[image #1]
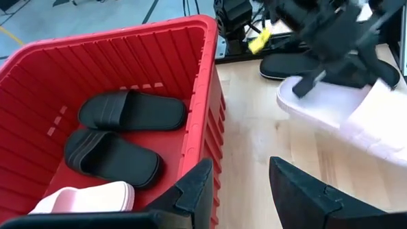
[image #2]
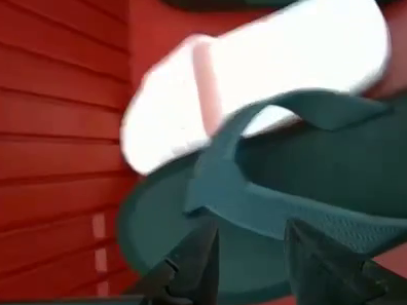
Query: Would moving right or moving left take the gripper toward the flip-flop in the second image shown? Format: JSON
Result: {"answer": "right"}
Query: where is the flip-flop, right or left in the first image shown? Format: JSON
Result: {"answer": "left"}
